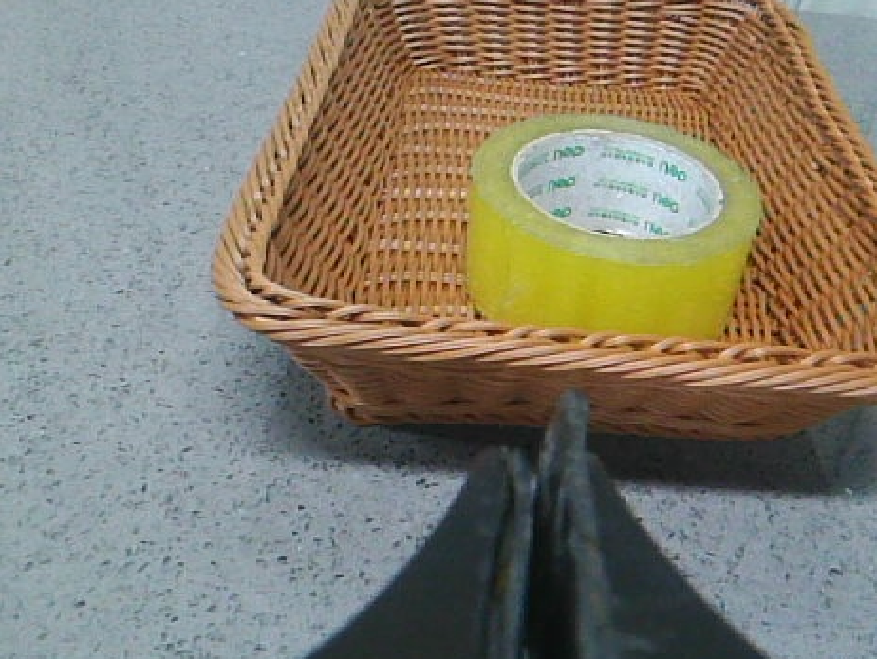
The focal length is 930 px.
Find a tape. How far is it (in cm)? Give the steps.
Position in the image: (614, 264)
Opposite edges: (469, 212), (753, 234)
Size in the image = sqrt((753 - 469)^2 + (234 - 212)^2) = 285 px
Actual size: about 10.3 cm
Distance from the camera = focal length * actual size / size in the image = 930 * 10.3 / 285 = 33.6 cm
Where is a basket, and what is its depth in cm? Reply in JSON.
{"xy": [437, 50], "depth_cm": 53.4}
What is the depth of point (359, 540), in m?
0.287
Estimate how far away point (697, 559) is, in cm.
29.7
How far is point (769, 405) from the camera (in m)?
0.297
